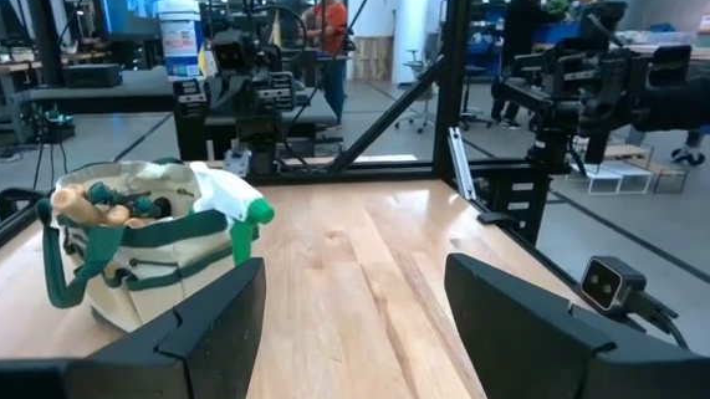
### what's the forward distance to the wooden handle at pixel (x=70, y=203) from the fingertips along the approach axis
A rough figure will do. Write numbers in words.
seventeen centimetres

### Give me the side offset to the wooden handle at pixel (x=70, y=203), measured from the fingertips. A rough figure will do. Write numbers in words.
left by nineteen centimetres

